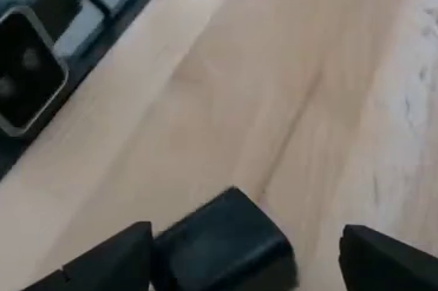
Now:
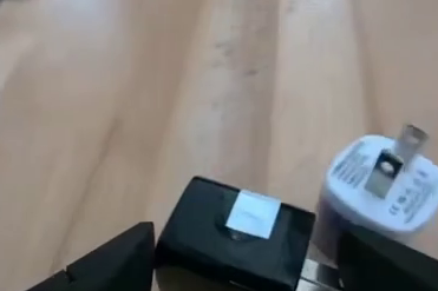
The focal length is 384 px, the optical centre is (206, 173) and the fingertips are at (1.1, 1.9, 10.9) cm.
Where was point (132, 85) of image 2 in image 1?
[336, 39]
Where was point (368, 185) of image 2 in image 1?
out of view
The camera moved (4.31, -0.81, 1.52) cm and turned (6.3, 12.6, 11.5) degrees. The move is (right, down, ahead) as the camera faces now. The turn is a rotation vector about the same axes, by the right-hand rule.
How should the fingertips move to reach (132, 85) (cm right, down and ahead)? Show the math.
Same point in image 1: (336, 39)
Lens distortion: small
Corrected for the turn = (336, 39) rotated by (-6.3, -12.6, -11.5) degrees = (222, 76)
Shift in x = 222 - 132 = 90 px
Pixels from centre = 222 - 206 = 16 px
Depth = (focal length * move right - pixels from centre * move ahead) / shift = (384 * 4.31 - 16 * 1.52) / 90 = (1655.04 - 24.32) / 90 = 1630.72 / 90 = 18.1 cm
Right of the camera = (x - centre x) * depth / focal length = (132 - 206) * 18.1 / 384 = -3.5 cm
Down from the camera = (y - centre y) * depth / focal length = (85 - 173) * 18.1 / 384 = -4.1 cm
From the fingertips = (right, down, depth) - fingertips = (-3.5, -4.1, 18.1) - (1.1, 1.9, 10.9) = (-4.6, -6.0, 7.2) cm
Between the fingers? no
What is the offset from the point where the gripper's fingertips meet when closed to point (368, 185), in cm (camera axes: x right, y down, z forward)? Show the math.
Same point in image 1: out of view, so can't triangulate
Depth: about 10.0 cm
Right of the camera = (x - centre x) * depth / focal length = (368 - 206) * 10.0 / 384 = 4.2 cm
Down from the camera = (y - centre y) * depth / focal length = (185 - 173) * 10.0 / 384 = 0.3 cm
From the fingertips = (right, down, depth) - fingertips = (4.2, 0.3, 10.0) - (1.1, 1.9, 10.9) = (3.1, -1.6, -0.9) cm
Between the fingers? maybe
